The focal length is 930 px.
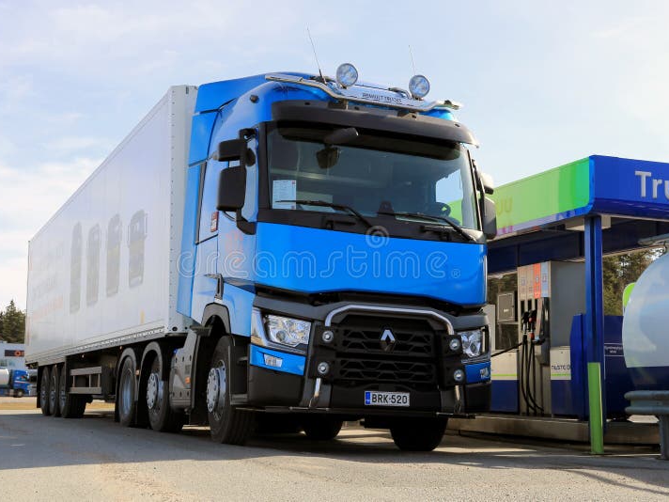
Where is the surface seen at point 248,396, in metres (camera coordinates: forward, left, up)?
(8.50, 0.79, -1.33)

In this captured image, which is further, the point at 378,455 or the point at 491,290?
the point at 491,290

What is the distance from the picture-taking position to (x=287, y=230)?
27.9 ft

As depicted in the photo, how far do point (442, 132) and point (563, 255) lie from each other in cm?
616

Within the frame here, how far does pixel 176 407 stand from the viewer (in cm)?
1088

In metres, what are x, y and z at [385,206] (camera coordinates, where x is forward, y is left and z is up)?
(8.97, -0.49, 0.43)

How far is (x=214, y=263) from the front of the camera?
31.9 feet

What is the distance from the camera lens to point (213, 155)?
10.4 m

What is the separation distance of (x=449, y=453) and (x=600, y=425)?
184cm

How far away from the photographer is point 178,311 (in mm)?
11071

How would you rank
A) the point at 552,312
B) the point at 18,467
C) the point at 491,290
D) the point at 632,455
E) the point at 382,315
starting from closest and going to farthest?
1. the point at 18,467
2. the point at 382,315
3. the point at 632,455
4. the point at 552,312
5. the point at 491,290

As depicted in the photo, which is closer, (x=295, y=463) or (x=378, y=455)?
(x=295, y=463)

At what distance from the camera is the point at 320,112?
8.97 meters

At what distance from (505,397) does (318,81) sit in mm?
6726

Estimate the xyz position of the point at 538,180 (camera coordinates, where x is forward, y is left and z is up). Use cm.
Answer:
(1200, -262, 90)

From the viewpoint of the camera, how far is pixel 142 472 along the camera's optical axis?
6.91 metres

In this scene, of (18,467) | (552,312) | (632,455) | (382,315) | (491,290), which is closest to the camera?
(18,467)

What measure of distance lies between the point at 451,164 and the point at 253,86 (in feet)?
7.65

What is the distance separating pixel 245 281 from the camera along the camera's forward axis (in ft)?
28.7

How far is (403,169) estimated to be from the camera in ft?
30.4

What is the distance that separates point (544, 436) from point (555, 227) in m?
2.78

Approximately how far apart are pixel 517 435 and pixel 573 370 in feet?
6.57

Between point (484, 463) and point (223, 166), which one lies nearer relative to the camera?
point (484, 463)
